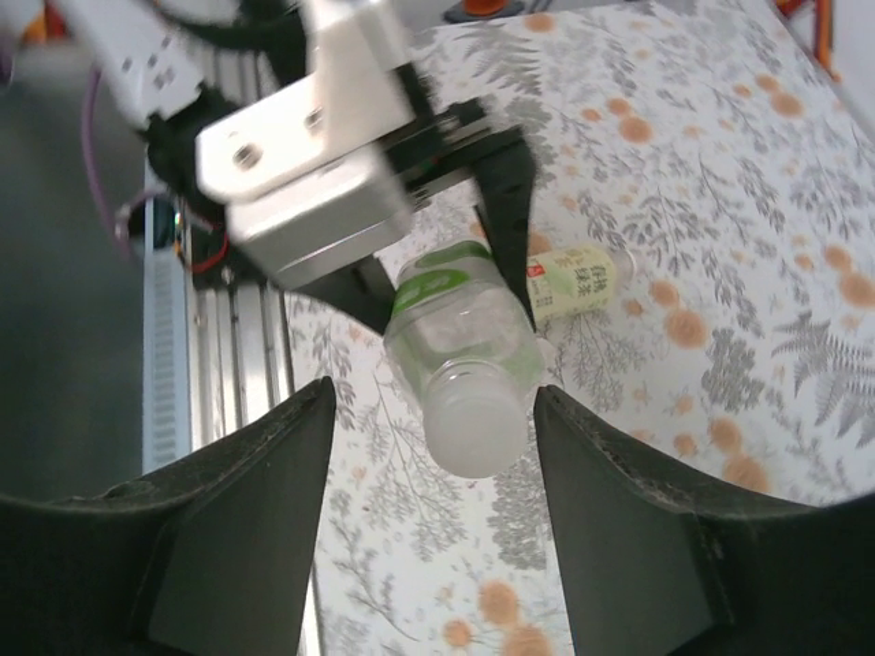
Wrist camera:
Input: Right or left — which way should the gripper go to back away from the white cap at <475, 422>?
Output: left
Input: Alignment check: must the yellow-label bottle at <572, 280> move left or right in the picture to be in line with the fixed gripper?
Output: left
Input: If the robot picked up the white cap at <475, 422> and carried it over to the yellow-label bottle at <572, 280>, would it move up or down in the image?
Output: up
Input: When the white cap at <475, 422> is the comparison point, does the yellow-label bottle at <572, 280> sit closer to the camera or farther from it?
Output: farther
